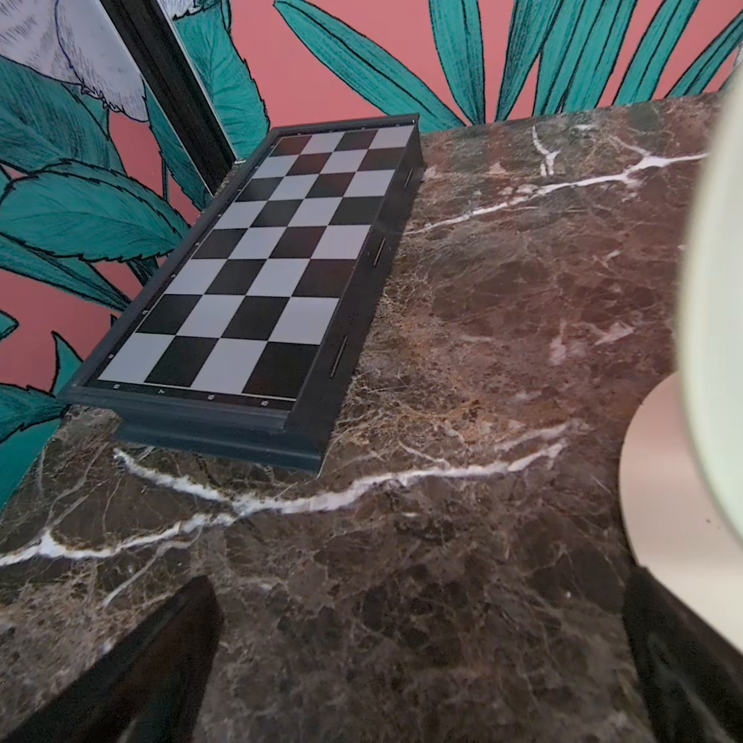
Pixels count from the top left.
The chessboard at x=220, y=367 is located 14.0 cm from the end effector's fingertips.
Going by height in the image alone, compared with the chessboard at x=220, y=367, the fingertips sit lower.
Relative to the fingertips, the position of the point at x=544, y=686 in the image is lower.
